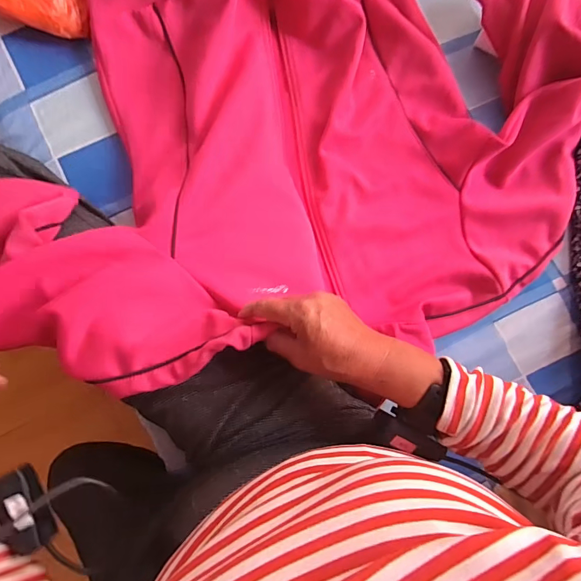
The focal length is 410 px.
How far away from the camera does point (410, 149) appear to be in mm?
605

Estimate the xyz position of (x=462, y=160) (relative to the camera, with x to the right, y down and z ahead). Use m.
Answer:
(0.244, -0.180, 0.585)

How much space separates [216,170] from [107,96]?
8.10 inches

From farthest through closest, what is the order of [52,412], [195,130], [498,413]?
[52,412] → [195,130] → [498,413]

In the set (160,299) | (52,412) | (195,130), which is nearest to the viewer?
(160,299)

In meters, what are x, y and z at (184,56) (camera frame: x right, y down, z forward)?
(-0.142, -0.312, 0.587)

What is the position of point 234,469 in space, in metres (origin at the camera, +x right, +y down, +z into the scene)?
(-0.053, 0.173, 0.376)

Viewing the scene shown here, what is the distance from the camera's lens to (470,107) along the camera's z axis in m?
0.644

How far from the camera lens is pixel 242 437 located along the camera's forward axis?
1.325 feet

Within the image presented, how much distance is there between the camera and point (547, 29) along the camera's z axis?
55.1 cm

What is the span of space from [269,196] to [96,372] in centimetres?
28.7

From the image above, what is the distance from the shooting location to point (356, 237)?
22.84 inches

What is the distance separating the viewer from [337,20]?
59.0 centimetres

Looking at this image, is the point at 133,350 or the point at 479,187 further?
the point at 479,187

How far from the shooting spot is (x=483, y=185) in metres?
0.602

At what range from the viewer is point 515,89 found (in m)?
0.595

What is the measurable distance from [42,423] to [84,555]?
534 mm

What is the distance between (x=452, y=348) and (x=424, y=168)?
0.867ft

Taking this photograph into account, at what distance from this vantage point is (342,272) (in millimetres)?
573

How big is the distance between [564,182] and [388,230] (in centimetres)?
25.7

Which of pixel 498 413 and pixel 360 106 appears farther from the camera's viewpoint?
pixel 360 106

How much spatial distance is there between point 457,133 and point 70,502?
2.412 ft

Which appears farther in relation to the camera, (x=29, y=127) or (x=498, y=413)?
(x=29, y=127)
